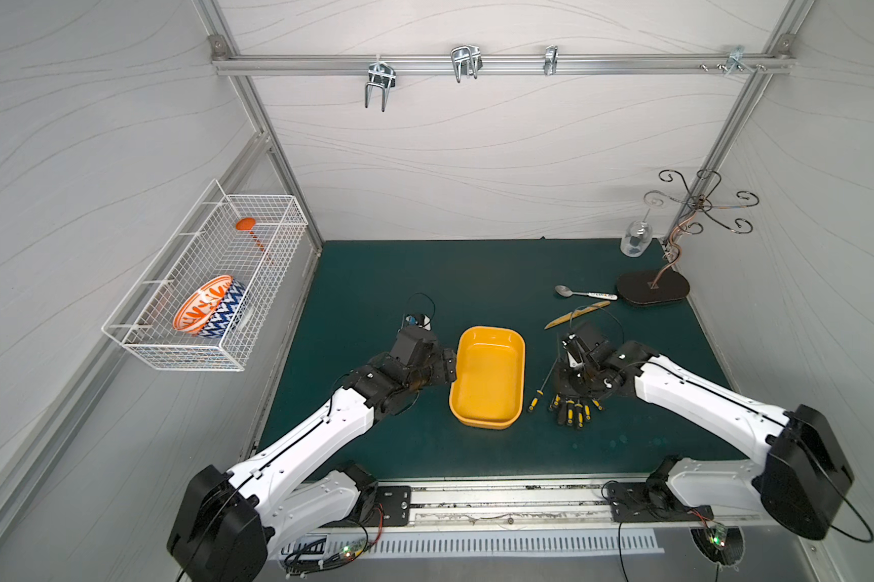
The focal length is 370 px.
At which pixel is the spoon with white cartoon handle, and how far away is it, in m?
(559, 289), 1.095 m
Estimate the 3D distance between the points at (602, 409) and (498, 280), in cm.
45.7
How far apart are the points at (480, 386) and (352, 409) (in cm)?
42.9
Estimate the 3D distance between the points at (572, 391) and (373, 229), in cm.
81.9
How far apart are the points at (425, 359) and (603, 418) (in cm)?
48.5
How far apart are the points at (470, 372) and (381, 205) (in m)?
0.587
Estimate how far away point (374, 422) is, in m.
0.555
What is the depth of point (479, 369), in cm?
93.4
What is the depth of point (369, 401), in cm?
54.2
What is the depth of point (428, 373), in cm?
70.7
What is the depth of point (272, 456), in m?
0.449
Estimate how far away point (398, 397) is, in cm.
58.0
